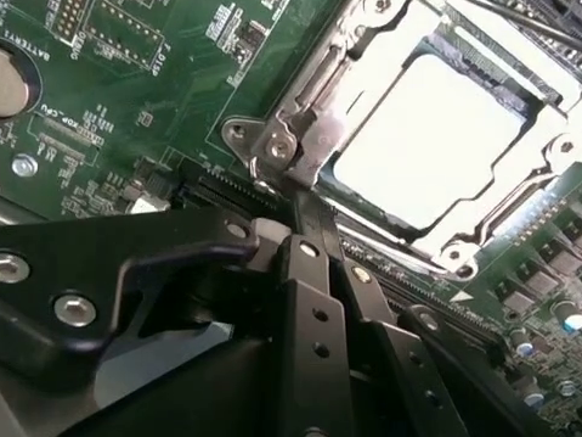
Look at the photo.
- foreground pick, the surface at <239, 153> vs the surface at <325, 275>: The surface at <325, 275>.
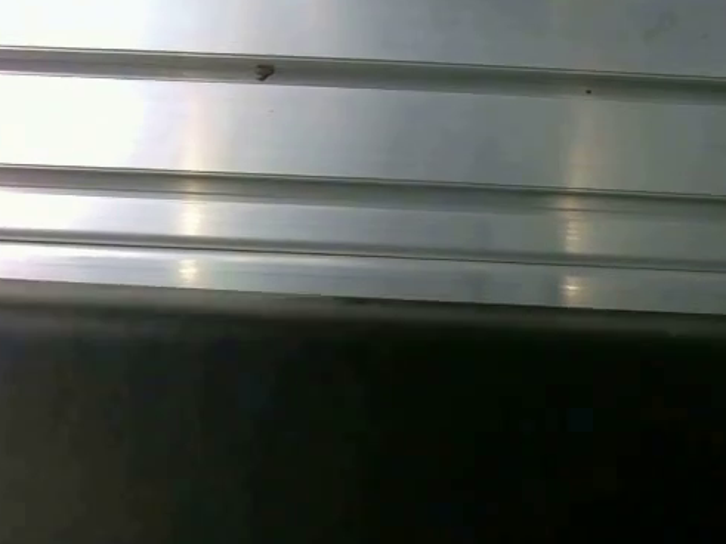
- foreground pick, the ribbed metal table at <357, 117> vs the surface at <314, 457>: The surface at <314, 457>.
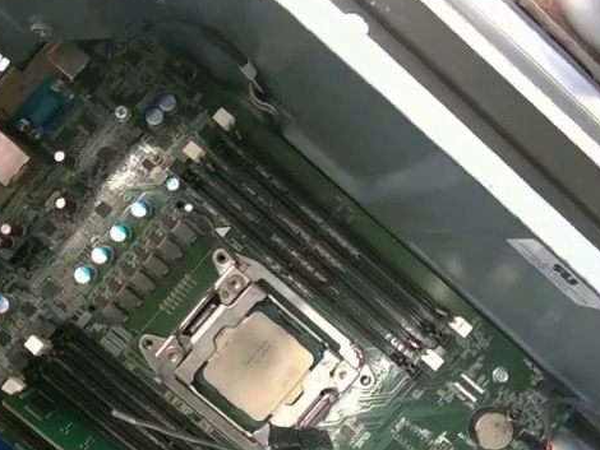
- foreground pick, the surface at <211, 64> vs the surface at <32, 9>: The surface at <32, 9>.
